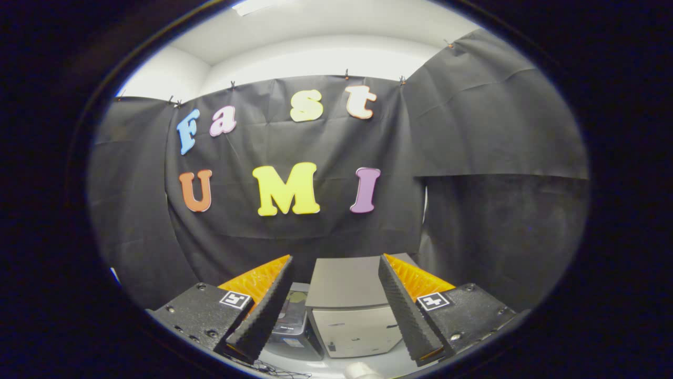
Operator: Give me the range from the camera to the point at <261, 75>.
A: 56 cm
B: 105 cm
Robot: A: 56 cm
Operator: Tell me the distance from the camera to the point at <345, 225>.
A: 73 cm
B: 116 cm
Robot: A: 73 cm
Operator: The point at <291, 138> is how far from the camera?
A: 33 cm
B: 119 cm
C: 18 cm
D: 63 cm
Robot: D: 63 cm
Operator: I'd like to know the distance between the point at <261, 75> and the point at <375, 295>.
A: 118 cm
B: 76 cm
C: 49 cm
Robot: A: 118 cm
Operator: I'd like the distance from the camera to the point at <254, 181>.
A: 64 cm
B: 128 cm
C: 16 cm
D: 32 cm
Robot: A: 64 cm
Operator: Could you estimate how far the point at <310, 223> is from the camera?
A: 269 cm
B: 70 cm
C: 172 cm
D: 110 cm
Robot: B: 70 cm
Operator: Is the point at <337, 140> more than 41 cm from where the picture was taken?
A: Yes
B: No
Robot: A: Yes
